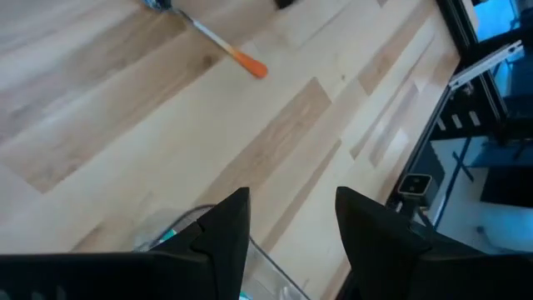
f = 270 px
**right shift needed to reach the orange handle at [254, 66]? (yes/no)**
No

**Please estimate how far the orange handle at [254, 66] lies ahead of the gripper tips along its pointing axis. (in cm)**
~24 cm

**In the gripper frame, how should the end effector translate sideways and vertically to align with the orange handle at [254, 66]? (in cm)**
3 cm to the left and 4 cm up

